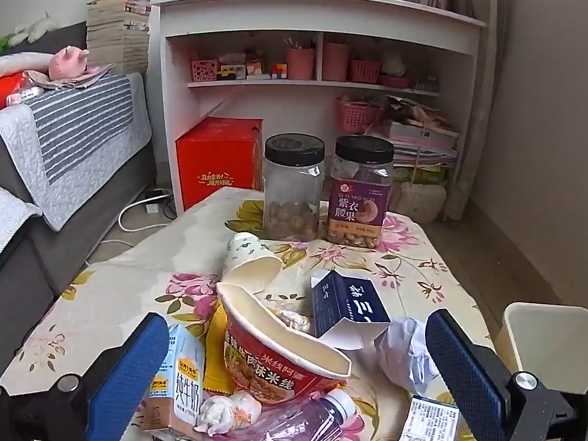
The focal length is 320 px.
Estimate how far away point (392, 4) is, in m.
0.72
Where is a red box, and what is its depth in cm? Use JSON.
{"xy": [220, 152], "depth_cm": 99.9}
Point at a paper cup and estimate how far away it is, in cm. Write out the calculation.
Pixel: (251, 267)
Edge pixels: (226, 253), (277, 274)
Apparent span = √((277 - 226)² + (274 - 253)²) = 55 px
Real span ≈ 7.6 cm
Depth = focal length · real span / apparent span = 320 · 7.6 / 55 = 44.2 cm
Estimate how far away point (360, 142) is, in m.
0.48
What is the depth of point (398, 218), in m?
0.62
